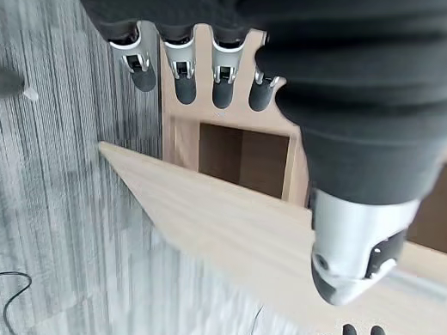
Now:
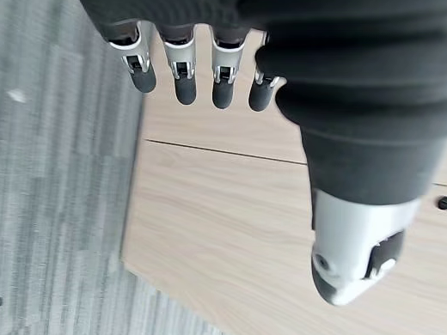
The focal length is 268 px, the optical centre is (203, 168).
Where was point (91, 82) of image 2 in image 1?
[103, 63]
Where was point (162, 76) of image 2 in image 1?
hidden
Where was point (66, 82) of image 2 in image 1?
[77, 68]
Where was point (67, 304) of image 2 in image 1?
[120, 275]
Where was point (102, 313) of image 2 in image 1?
[153, 278]
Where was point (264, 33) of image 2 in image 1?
on the gripper
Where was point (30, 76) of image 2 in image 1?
[40, 71]
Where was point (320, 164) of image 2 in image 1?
on the gripper
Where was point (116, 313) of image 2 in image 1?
[166, 277]
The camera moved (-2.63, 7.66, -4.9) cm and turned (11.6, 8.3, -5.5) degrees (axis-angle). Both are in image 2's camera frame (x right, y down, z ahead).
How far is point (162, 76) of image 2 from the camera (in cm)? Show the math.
Same point in image 1: hidden, so can't triangulate
Depth ≈ 78.6 cm
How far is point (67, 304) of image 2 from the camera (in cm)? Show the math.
Same point in image 1: (120, 275)
Lens distortion: small
Without the rotation = (120, 275) rotated by (-11.6, -8.3, 5.5) degrees = (48, 342)
Parallax in y = 342 - 304 = 38 px
Pixels from centre = 342 - 168 = 174 px
Depth = (focal length × move down - pixels from centre × move ahead) / parallax = (268 × 7.66 - 174 × (-4.9)) / 38 = (2052.88 - (-852.6)) / 38 = 2905.48 / 38 = 76.5 cm
